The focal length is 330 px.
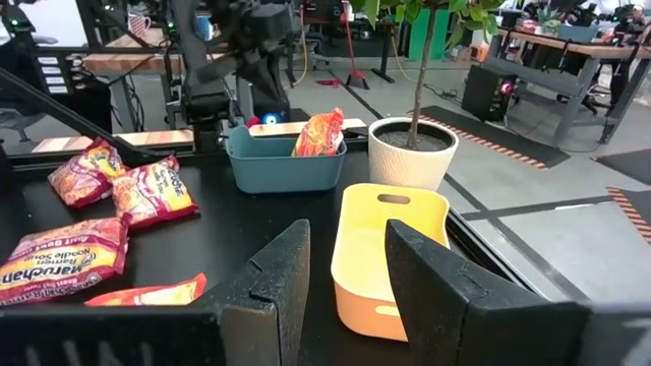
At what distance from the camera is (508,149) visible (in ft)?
9.180

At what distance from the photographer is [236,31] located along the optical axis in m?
0.440

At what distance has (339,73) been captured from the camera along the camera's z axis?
461.4 centimetres

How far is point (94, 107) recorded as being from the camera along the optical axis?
1.745 meters

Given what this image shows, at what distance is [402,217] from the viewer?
48.9cm

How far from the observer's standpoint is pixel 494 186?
2.284 meters

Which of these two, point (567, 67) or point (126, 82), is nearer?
point (126, 82)

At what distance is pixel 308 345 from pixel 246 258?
152mm

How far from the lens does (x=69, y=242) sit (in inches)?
16.51

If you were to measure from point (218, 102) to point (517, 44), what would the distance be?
3761mm

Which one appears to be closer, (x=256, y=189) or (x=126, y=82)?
(x=256, y=189)

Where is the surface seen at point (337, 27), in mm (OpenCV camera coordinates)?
(180, -2154, 4613)

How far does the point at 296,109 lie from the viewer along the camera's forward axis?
3401 mm

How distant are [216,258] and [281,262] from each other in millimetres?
408

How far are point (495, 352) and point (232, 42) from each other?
47.8 centimetres

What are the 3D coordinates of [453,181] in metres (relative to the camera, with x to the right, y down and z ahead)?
(0.903, -0.009, 2.329)

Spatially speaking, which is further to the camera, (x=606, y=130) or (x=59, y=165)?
(x=606, y=130)
